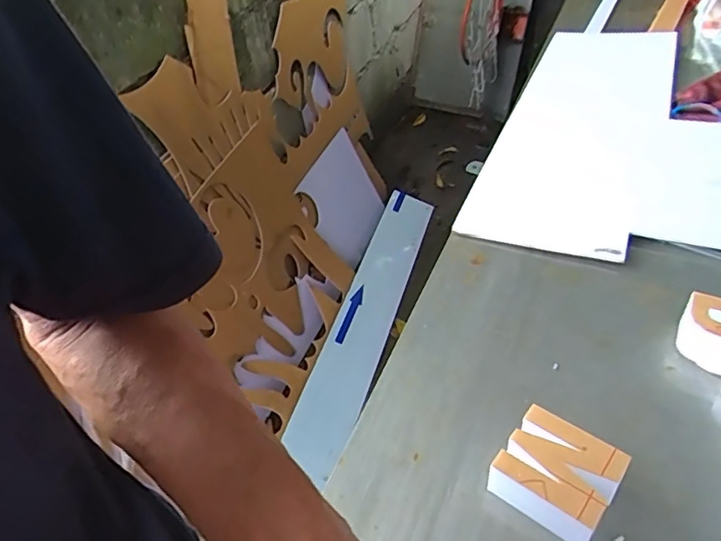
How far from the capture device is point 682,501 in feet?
1.50

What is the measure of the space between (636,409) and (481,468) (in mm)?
157

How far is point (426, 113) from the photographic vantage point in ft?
7.93

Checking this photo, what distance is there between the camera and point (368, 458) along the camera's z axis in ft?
1.63

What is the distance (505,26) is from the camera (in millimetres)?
2438

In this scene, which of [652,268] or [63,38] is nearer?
[63,38]

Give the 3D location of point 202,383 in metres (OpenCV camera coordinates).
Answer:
(-0.084, 0.060, 0.298)

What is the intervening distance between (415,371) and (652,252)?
33.3cm

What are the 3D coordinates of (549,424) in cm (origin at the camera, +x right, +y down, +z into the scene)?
(15.6, 12.7, 46.7)

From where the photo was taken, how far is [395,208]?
1.89 metres

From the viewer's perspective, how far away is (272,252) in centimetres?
147.8

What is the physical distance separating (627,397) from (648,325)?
0.10 m

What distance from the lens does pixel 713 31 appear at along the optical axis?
1.07 meters

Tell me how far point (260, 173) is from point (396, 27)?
1.03 m

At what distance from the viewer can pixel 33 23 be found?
211 millimetres

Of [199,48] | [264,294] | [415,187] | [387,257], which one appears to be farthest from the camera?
[415,187]

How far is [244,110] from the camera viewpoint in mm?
1320

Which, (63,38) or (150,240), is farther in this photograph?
(150,240)

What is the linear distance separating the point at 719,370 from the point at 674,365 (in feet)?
0.12

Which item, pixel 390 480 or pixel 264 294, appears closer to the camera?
pixel 390 480

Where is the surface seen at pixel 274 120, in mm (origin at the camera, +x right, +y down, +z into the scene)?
(-216, -378, 1420)

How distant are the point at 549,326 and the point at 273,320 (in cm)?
97.3

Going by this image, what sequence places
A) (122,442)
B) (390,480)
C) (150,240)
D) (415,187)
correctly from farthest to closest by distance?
1. (415,187)
2. (390,480)
3. (122,442)
4. (150,240)
